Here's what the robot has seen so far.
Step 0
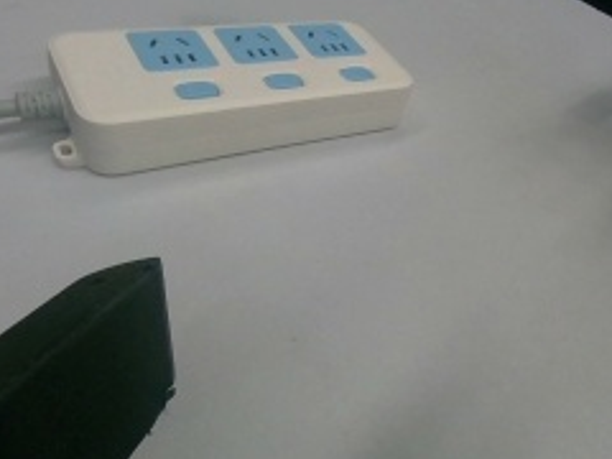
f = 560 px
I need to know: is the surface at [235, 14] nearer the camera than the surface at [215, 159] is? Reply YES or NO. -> NO
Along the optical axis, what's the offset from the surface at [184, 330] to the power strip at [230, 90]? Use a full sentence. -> The additional distance from the camera to the power strip at [230, 90], beyond the surface at [184, 330], is 6 cm.
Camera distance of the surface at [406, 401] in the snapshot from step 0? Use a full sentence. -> Along the camera's viewing axis, the surface at [406, 401] in the snapshot from step 0 is 19 cm out.
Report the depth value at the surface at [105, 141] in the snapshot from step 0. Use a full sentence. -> Looking through the camera, the surface at [105, 141] in the snapshot from step 0 is about 24 cm away.
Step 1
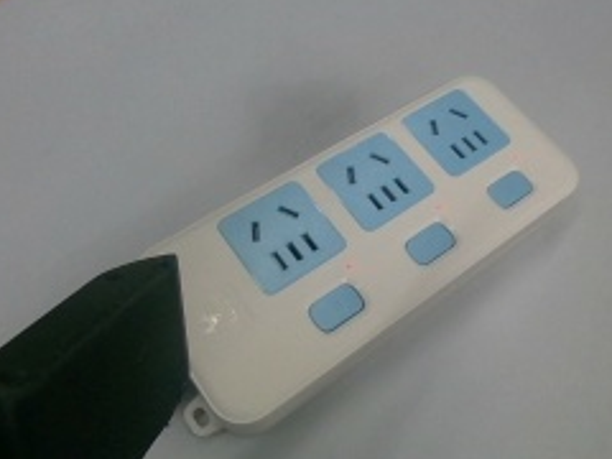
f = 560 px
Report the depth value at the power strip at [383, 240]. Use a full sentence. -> In this image, the depth of the power strip at [383, 240] is roughly 20 cm.
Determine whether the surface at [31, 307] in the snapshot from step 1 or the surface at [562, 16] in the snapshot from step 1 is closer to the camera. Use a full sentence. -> Between the surface at [562, 16] in the snapshot from step 1 and the surface at [31, 307] in the snapshot from step 1, the nearer to the camera turns out to be the surface at [31, 307] in the snapshot from step 1.
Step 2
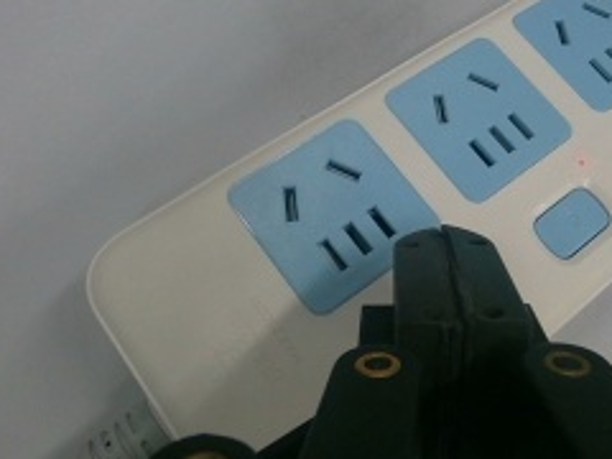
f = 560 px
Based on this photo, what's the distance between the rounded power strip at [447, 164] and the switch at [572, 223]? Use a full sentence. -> The segment joining the rounded power strip at [447, 164] and the switch at [572, 223] has a length of 3 cm.
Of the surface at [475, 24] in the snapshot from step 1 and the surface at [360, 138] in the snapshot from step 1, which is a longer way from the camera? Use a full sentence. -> Of the surface at [475, 24] in the snapshot from step 1 and the surface at [360, 138] in the snapshot from step 1, the one sitting further away is the surface at [475, 24] in the snapshot from step 1.
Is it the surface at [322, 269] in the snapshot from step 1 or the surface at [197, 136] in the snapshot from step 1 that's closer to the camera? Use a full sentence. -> When the surface at [322, 269] in the snapshot from step 1 and the surface at [197, 136] in the snapshot from step 1 are compared by distance to the camera, the closer is the surface at [322, 269] in the snapshot from step 1.
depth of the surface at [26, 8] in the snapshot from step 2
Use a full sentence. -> The z-distance from the camera to the surface at [26, 8] in the snapshot from step 2 is 17 cm.
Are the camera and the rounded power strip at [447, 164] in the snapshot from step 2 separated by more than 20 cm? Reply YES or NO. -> NO
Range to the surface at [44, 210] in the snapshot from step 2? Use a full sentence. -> The surface at [44, 210] in the snapshot from step 2 lies at roughly 15 cm from the camera.
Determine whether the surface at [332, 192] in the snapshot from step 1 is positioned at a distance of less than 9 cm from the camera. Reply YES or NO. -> NO
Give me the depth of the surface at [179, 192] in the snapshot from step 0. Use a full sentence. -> Relative to the camera, the surface at [179, 192] in the snapshot from step 0 sits at a depth of 25 cm.
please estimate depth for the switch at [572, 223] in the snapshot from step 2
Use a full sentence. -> The camera's distance to the switch at [572, 223] in the snapshot from step 2 comes out to 12 cm.
